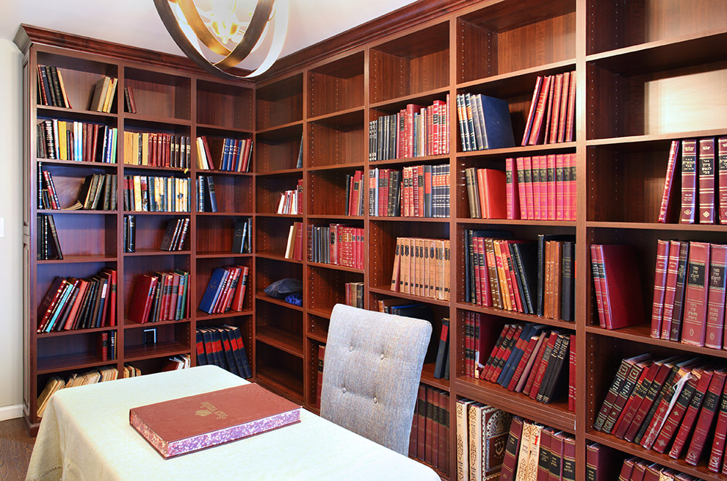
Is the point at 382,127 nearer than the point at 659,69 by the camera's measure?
No

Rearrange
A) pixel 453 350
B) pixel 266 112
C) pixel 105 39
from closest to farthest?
pixel 453 350 < pixel 105 39 < pixel 266 112

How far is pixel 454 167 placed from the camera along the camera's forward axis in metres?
2.45

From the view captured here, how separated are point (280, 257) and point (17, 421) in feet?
6.39

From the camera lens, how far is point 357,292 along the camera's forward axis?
3.08m

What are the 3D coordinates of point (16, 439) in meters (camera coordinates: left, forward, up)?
(2.03, 3.09, -1.17)

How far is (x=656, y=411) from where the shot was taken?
1.83 metres

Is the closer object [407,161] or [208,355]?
[407,161]

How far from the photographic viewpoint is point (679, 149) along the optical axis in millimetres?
1841

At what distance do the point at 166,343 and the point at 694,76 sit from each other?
353 cm

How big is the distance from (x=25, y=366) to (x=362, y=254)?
231 cm

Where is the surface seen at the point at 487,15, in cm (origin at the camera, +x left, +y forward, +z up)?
(-57, 240, 103)

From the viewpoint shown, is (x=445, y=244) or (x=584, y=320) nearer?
(x=584, y=320)

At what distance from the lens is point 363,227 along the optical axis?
10.5 feet

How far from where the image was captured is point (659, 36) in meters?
2.04

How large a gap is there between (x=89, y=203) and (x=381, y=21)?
2.12m

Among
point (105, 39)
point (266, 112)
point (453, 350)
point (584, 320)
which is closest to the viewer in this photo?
point (584, 320)

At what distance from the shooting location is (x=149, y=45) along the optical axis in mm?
3334

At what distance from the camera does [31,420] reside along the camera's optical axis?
3162 millimetres

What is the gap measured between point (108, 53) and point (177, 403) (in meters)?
2.65

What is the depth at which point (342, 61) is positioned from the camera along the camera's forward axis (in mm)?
3164

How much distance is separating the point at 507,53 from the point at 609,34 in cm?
56

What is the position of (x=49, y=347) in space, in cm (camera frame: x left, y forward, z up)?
(205, 343, -70)
